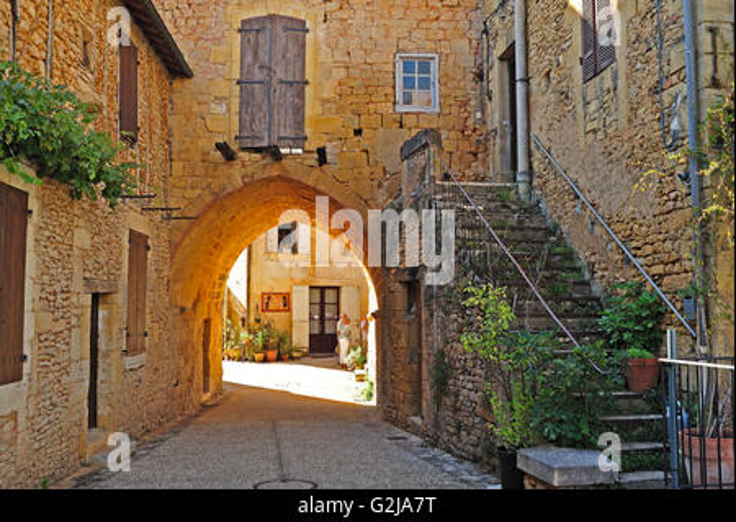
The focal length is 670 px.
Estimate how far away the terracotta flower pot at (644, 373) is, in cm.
532.2
